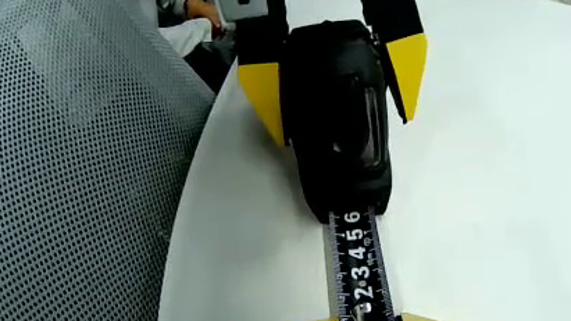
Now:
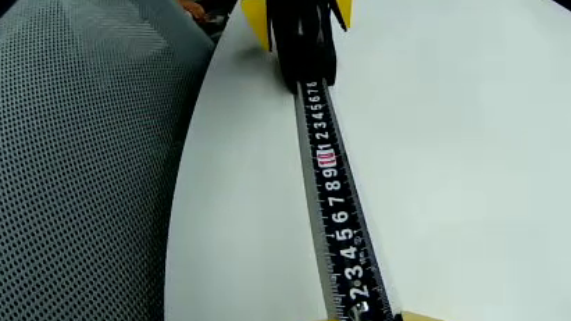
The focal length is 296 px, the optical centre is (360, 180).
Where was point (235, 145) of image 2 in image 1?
[225, 312]
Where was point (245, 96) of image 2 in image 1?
[241, 215]
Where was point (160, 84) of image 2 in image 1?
[128, 174]
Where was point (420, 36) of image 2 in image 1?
[497, 126]
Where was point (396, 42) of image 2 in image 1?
[466, 136]
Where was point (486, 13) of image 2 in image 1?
[569, 82]
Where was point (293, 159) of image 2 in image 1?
out of view
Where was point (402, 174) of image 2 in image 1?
out of view
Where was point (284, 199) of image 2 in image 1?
out of view
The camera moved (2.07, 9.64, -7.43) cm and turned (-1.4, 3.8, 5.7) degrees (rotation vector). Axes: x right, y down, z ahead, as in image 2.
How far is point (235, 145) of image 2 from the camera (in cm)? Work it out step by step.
Same point in image 1: (225, 312)
Lens distortion: too large to triangulate
Depth ≈ 19.9 cm
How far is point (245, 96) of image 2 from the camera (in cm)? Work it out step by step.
Same point in image 1: (241, 215)
Lens distortion: too large to triangulate
Depth ≈ 23.3 cm
